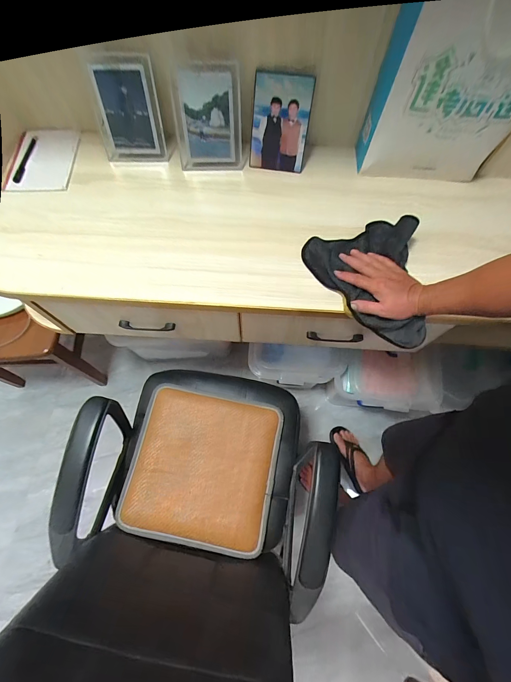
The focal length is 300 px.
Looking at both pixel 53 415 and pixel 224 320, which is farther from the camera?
pixel 53 415

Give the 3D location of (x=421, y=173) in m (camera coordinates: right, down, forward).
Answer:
(0.389, -0.393, 0.701)

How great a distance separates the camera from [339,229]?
2.219 ft

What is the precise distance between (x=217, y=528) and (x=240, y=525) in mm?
58

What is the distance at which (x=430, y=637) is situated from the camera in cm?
36.9

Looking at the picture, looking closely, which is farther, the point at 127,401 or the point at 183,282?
the point at 127,401

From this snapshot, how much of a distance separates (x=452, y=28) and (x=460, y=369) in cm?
91.7

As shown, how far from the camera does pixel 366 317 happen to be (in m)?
0.577

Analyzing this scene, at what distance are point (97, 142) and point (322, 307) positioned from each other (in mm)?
654

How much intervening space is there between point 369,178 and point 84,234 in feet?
2.224

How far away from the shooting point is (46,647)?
42.2 cm

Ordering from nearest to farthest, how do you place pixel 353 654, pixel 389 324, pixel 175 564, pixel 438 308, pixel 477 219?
pixel 438 308
pixel 389 324
pixel 175 564
pixel 477 219
pixel 353 654

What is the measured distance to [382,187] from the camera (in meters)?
0.739

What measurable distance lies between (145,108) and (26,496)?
1.411 metres

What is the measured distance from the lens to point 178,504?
760 mm

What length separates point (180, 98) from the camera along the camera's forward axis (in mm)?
634

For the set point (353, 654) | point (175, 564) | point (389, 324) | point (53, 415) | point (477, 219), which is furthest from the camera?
point (53, 415)

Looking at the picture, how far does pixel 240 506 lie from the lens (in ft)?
2.517

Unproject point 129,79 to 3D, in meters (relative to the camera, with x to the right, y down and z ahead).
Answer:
(-0.260, -0.538, 0.617)

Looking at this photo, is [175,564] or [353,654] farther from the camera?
[353,654]

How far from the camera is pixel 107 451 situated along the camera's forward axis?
3.894 ft

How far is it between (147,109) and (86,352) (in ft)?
3.451

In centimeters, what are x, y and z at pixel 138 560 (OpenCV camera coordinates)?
(-24.8, 46.5, 63.3)
